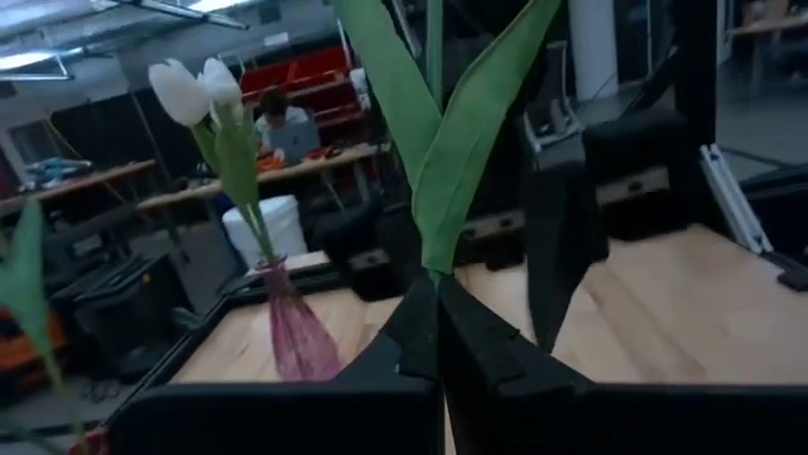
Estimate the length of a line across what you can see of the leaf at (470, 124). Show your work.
True size ~ 1.6 cm
Edge pixels: (444, 114), (497, 135)
Size in the image = sqrt((497 - 444)**2 + (135 - 114)**2) = 57 px
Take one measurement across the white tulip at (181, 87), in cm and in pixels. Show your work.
True size ~ 3.1 cm
Edge pixels: (163, 105), (193, 76)
Size in the image = sqrt((193 - 163)**2 + (105 - 76)**2) = 42 px
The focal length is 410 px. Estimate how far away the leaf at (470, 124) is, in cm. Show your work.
Depth = focal length * true size / size in the image = 410 * 1.6 / 57 = 11.5 cm
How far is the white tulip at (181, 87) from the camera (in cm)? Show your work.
Depth = focal length * true size / size in the image = 410 * 3.1 / 42 = 30.3 cm
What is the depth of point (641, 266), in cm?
50.6
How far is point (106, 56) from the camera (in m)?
4.257
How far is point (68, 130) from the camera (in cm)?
413.5
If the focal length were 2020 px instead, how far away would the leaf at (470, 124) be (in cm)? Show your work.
Depth = focal length * true size / size in the image = 2020 * 1.6 / 57 = 56.7 cm
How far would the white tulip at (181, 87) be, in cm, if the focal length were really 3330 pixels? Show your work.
Depth = focal length * true size / size in the image = 3330 * 3.1 / 42 = 245.8 cm
